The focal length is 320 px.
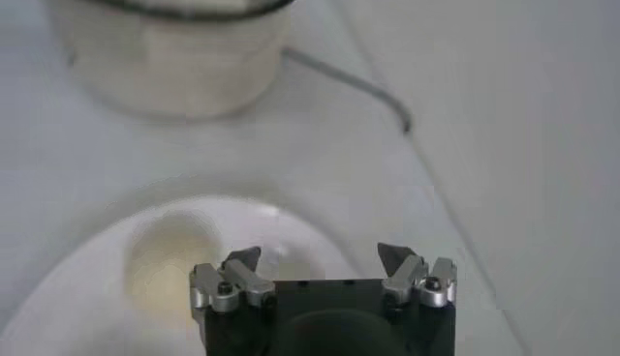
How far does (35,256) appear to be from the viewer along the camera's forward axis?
11.24 inches

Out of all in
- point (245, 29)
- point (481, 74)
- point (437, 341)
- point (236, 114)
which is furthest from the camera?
point (481, 74)

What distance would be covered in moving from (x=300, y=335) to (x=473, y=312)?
329 mm

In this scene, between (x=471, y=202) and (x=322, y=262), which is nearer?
(x=322, y=262)

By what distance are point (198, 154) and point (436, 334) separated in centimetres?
33.0

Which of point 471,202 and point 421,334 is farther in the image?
point 471,202

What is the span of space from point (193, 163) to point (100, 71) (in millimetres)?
135

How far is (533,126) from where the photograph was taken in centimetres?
48.8

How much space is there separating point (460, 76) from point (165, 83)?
473 mm

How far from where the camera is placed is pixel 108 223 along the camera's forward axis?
0.316 meters

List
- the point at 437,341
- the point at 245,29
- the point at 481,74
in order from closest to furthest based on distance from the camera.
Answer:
the point at 437,341, the point at 245,29, the point at 481,74

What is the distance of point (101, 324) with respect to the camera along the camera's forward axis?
0.266 metres

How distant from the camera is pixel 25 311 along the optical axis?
244 mm

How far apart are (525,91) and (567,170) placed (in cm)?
13.7

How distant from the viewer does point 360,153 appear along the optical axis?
45.9cm

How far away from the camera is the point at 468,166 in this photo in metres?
0.508

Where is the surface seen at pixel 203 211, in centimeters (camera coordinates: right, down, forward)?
(-11.1, 2.8, 32.7)

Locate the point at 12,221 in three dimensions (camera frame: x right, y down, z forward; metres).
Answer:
(-0.280, 0.035, 0.295)

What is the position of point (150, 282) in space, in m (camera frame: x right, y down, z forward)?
(-0.149, 0.092, 0.293)

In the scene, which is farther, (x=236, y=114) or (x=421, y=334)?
(x=236, y=114)

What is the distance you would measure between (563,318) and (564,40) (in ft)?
1.198

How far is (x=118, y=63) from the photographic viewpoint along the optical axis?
31.3 cm

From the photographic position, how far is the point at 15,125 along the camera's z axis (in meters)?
0.341
